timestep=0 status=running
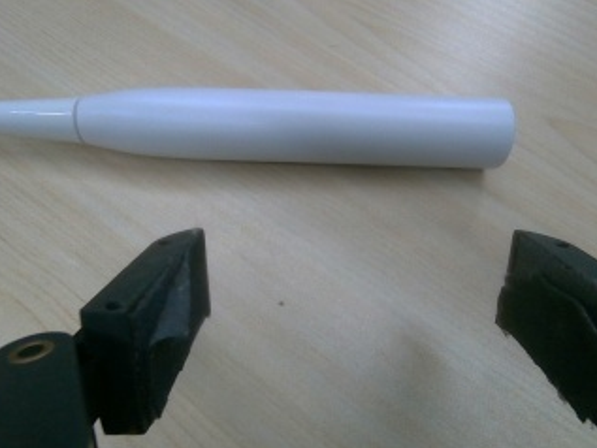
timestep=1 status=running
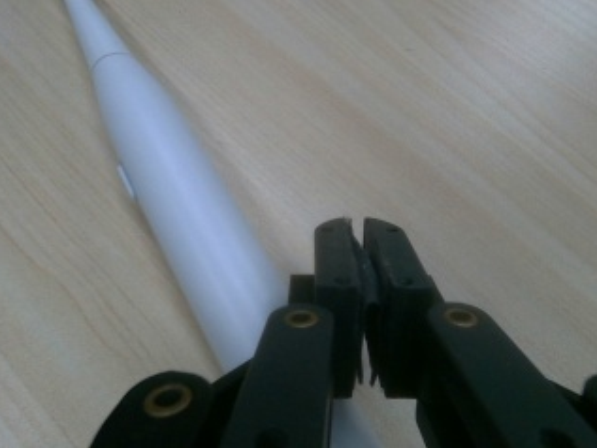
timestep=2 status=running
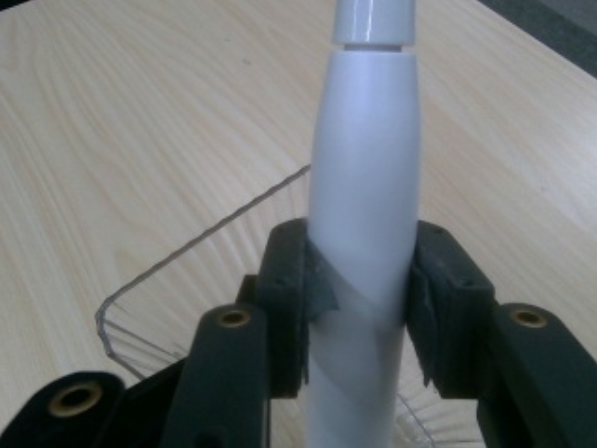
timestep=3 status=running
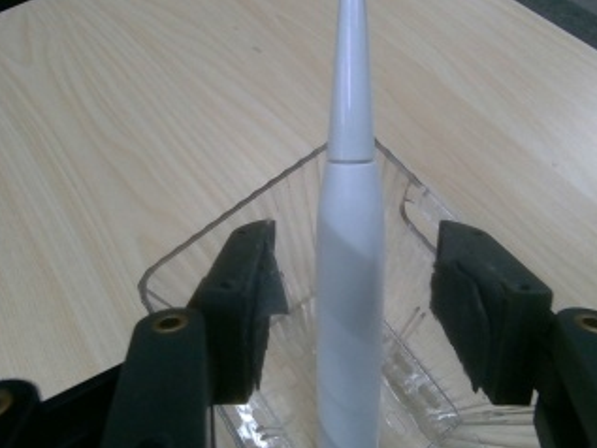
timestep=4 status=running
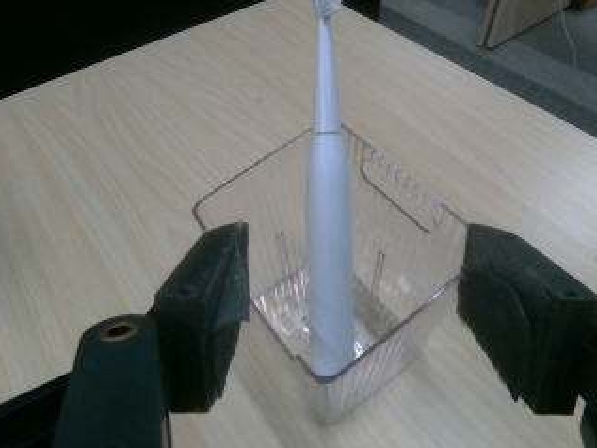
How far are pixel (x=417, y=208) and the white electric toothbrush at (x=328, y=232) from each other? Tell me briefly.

About 4.5cm, straight-line.

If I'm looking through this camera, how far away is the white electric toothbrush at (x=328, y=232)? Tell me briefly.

Approximately 20.6cm.

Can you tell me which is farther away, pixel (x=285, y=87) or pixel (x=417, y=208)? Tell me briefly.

pixel (x=285, y=87)

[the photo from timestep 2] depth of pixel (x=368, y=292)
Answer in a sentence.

I'd say 8.8cm.

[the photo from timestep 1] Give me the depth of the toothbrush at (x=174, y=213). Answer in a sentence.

It's about 10.4cm away.

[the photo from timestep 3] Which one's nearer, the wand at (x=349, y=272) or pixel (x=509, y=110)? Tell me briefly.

Looks like the wand at (x=349, y=272).

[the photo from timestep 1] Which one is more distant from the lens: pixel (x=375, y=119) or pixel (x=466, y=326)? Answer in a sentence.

Pixel (x=375, y=119) is further away.

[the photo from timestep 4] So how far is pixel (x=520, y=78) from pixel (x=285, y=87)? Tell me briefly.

Approximately 130.1cm.

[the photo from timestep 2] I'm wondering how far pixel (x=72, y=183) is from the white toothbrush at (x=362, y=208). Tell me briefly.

Straight line: 25.2cm.

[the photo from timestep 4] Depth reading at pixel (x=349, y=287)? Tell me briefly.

21.2cm or so.

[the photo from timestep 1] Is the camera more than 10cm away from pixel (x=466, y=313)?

no

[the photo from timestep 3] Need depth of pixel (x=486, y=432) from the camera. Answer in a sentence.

That's 19.3cm.

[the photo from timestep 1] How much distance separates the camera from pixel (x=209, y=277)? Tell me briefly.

9.5cm or so.

